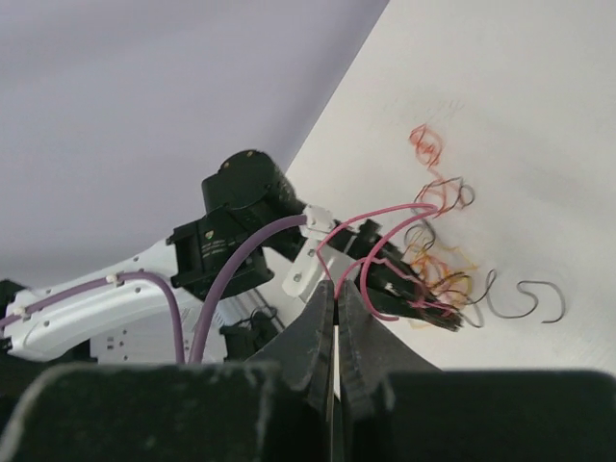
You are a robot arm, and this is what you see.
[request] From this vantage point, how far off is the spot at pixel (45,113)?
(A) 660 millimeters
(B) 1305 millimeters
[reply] A
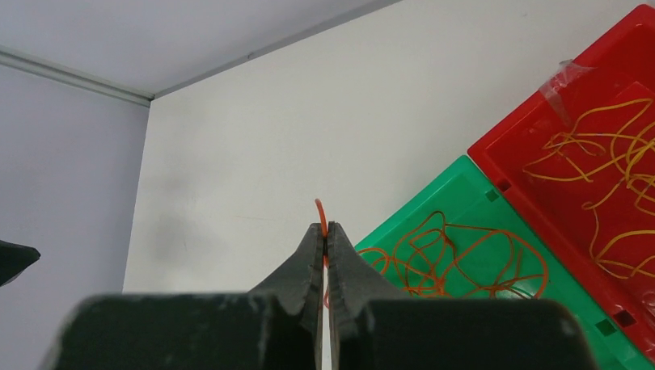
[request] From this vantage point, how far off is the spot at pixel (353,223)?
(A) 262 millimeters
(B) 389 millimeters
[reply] B
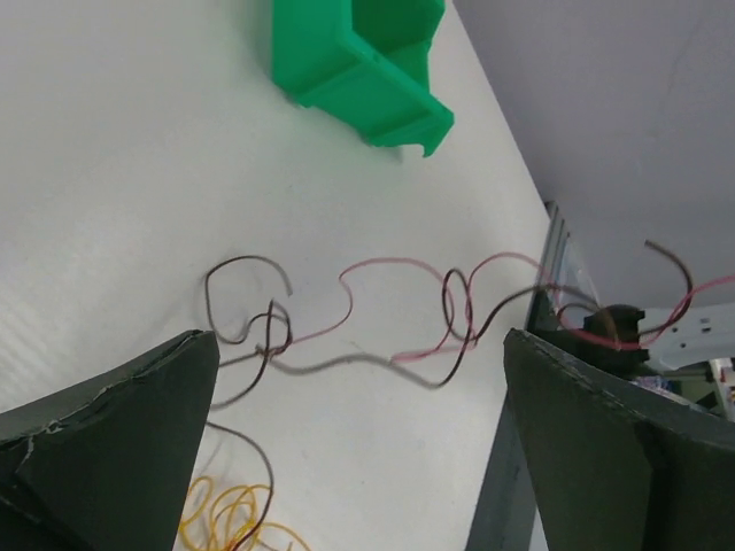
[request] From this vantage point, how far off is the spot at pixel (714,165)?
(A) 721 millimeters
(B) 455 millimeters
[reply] A
